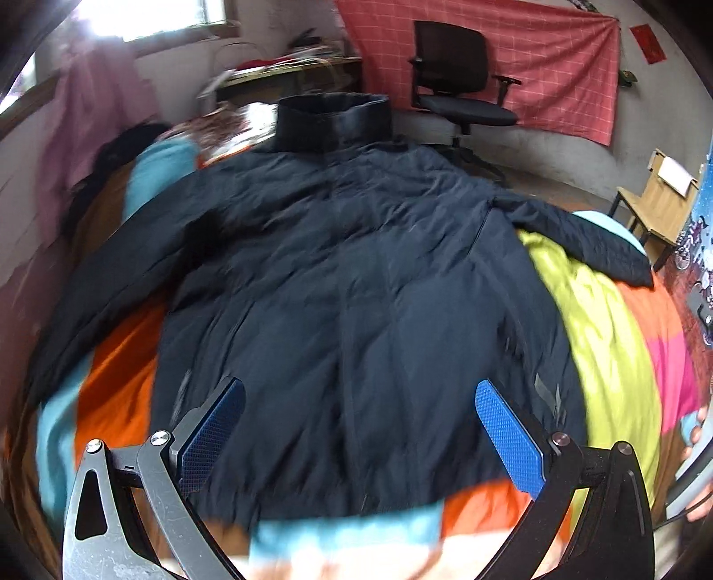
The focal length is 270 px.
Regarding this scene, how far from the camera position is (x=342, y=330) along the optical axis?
0.960 feet

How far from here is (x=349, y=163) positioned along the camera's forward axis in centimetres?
44.8

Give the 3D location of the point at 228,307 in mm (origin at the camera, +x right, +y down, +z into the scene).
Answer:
(-162, 9, 316)

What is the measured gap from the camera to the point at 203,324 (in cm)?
28.7

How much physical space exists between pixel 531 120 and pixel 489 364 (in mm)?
1912

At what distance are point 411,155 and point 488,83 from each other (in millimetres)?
1364

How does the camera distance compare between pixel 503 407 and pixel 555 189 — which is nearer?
pixel 503 407

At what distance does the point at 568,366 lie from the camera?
0.792ft

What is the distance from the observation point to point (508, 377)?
0.23m

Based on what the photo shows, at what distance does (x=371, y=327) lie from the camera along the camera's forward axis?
0.30 meters

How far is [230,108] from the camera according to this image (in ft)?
2.02

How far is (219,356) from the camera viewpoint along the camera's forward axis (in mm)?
259

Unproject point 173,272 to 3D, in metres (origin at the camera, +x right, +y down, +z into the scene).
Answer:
(-0.241, -0.036, 0.297)

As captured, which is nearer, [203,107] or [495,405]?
[495,405]

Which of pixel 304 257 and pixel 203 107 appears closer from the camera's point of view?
pixel 304 257

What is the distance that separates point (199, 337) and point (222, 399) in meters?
0.22

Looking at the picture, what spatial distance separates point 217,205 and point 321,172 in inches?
7.14

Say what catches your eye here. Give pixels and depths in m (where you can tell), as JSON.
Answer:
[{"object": "bright striped blanket", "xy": [611, 339]}, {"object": "large dark navy padded jacket", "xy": [357, 286], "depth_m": 0.337}, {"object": "cluttered desk", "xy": [290, 72], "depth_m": 0.577}]
